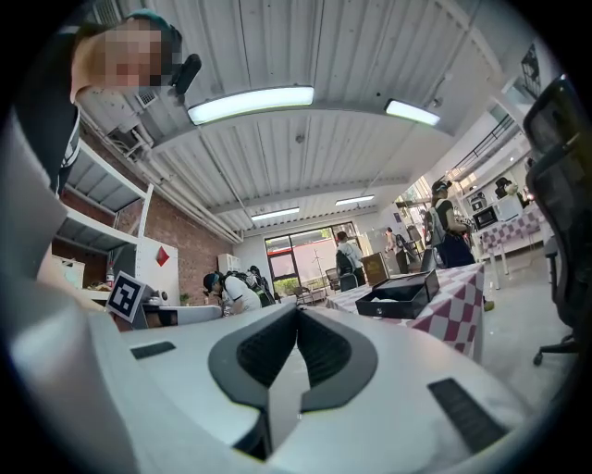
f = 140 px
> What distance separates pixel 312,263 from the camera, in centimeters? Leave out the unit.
442.0
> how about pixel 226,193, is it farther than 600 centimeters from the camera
no
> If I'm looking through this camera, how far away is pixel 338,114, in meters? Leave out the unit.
1.428
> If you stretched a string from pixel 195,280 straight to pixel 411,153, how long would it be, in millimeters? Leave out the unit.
5538
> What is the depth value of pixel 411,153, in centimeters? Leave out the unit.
250.4
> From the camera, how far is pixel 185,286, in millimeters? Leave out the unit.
1990
